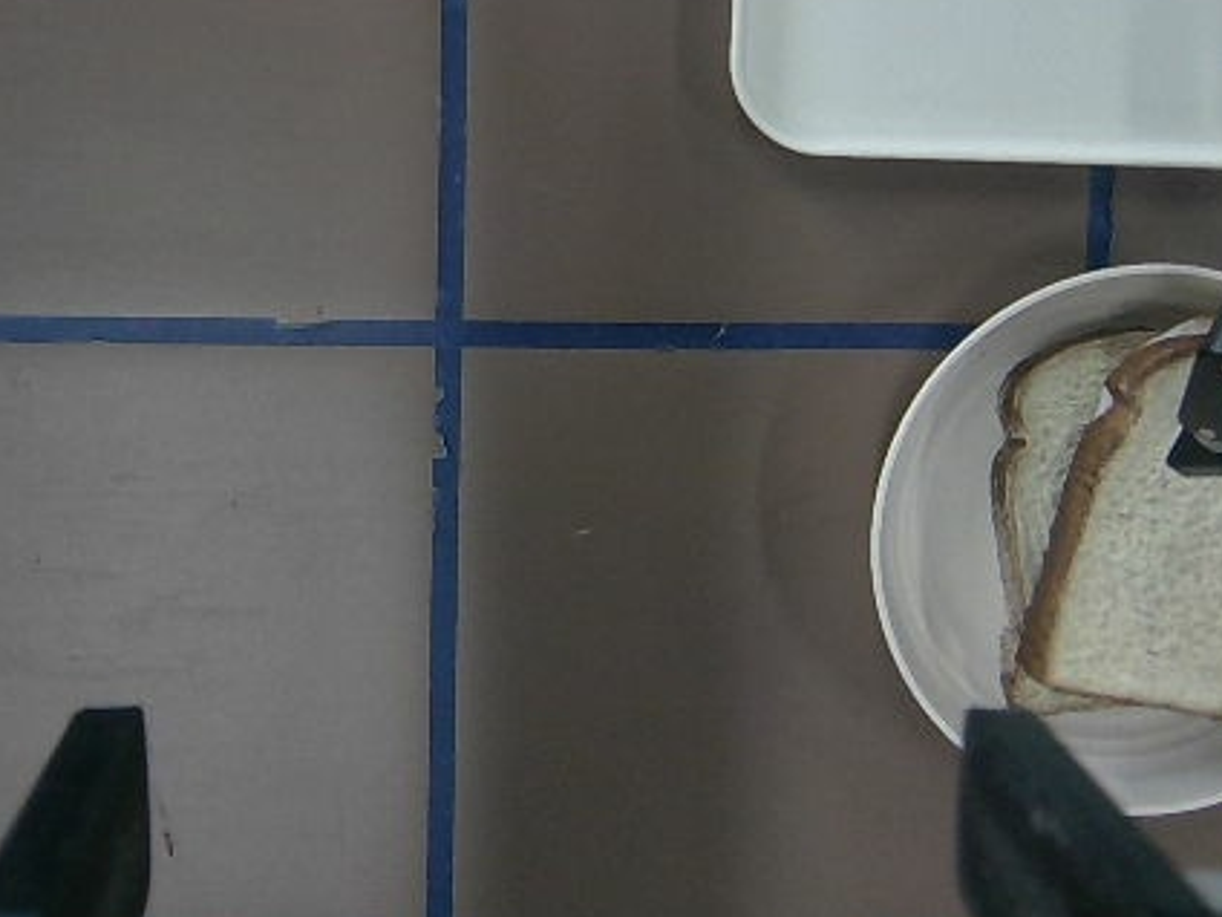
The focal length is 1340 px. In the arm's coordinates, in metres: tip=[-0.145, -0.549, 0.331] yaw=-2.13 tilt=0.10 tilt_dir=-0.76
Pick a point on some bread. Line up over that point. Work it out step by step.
Bread: at (1171, 604)
Going straight down, the gripper lands at: (464, 408)
Error right in the picture ≈ 0.245 m
Error up in the picture ≈ -0.072 m
Picture right, in the arm's axes = (cos(yaw), sin(yaw)) = (cos(-2.13), sin(-2.13)) = (-0.531, -0.848)
Picture up, in the arm's axes = (-sin(yaw), cos(yaw)) = (0.848, -0.531)
Move = error right * picture right + error up * picture up = 0.245 * (-0.531, -0.848) + (-0.072) * (0.848, -0.531) = (-0.191, -0.170) m
Target = tip + move = (-0.145, -0.549) + (-0.191, -0.170) = (-0.336, -0.719) m
Length of the move = sqrt((-0.191)^2 + (-0.170)^2) = 0.256 m
Lined up to begin with (within 0.02 m)? 0.256 >= 0.02, so no
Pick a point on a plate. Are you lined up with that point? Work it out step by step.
Plate: at (1160, 762)
Going straight down, the gripper lands at: (464, 408)
Error right in the picture ≈ 0.254 m
Error up in the picture ≈ -0.137 m
Picture right, in the arm's axes = (cos(yaw), sin(yaw)) = (cos(-2.13), sin(-2.13)) = (-0.531, -0.848)
Picture up, in the arm's axes = (-sin(yaw), cos(yaw)) = (0.848, -0.531)
Move = error right * picture right + error up * picture up = 0.254 * (-0.531, -0.848) + (-0.137) * (0.848, -0.531) = (-0.251, -0.143) m
Target = tip + move = (-0.145, -0.549) + (-0.251, -0.143) = (-0.396, -0.692) m
Length of the move = sqrt((-0.251)^2 + (-0.143)^2) = 0.289 m
Lined up (within 0.02 m)? 0.289 >= 0.02, so no
